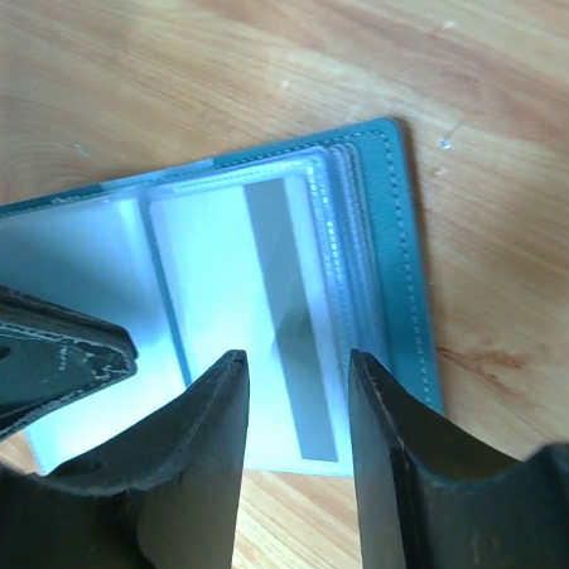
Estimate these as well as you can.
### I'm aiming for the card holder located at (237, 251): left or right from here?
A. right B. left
B

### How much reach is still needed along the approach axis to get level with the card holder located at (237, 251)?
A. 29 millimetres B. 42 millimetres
A

